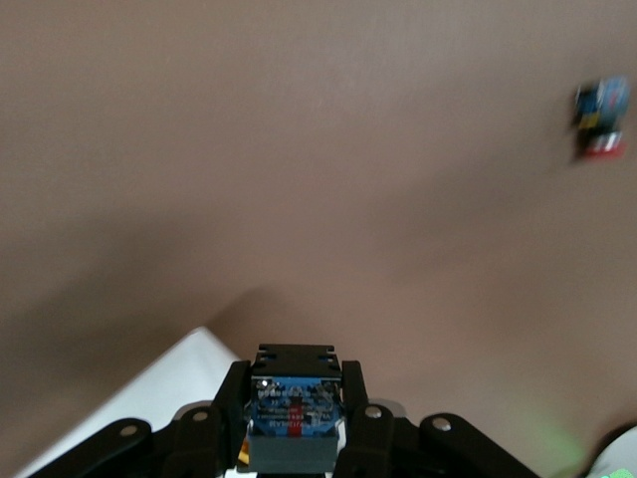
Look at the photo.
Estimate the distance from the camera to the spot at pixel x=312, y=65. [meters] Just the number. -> 0.356
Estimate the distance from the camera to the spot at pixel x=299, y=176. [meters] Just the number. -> 0.381
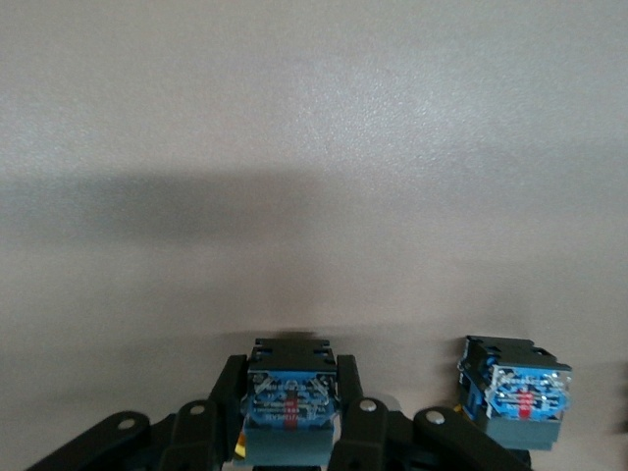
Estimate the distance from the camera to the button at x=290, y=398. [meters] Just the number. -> 0.138
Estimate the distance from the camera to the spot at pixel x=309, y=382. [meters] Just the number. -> 0.138
